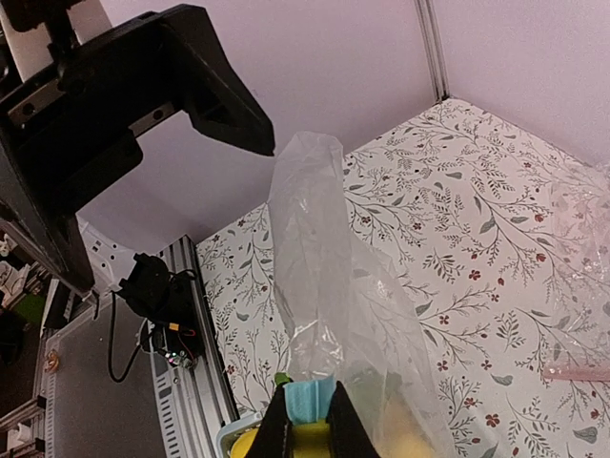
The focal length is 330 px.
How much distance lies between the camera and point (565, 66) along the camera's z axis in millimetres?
382

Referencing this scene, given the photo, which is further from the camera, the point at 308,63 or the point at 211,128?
the point at 308,63

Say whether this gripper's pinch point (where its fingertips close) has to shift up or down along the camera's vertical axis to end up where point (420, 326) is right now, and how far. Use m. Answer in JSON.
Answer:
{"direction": "down", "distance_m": 0.076}

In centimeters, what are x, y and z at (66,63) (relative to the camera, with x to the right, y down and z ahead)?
(-10.1, -6.9, 9.9)

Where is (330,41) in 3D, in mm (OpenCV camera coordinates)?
(48, -376, 585)

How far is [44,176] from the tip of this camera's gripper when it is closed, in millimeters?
147

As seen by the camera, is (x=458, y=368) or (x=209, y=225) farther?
(x=209, y=225)

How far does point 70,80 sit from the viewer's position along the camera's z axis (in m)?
0.101

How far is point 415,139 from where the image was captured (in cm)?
64.6

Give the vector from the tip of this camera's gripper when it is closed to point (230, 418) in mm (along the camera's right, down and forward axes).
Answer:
(-108, 214, 297)

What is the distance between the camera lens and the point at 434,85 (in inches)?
29.21

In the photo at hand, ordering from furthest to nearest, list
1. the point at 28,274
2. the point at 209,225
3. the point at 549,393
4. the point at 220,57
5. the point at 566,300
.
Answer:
the point at 28,274
the point at 209,225
the point at 566,300
the point at 549,393
the point at 220,57

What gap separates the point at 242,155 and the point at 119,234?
324 mm

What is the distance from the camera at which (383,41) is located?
2.062 feet

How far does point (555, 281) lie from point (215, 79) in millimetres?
456

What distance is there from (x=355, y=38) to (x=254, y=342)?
2.012 ft

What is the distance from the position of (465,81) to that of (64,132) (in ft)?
2.573

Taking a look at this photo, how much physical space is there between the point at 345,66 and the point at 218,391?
653mm

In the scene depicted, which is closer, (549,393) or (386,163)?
(549,393)

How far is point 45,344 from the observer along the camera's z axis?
2.166 feet

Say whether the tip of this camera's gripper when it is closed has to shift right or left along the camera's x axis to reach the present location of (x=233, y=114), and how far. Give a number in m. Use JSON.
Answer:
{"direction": "left", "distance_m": 0.029}

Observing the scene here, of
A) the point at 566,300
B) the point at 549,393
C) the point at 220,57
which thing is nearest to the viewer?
the point at 220,57

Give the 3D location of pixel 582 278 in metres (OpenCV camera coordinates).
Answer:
(0.376, 0.069, 0.327)

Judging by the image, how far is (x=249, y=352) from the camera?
45.7 centimetres

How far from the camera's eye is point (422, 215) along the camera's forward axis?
1.668ft

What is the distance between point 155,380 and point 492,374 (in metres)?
0.512

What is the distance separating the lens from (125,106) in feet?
0.441
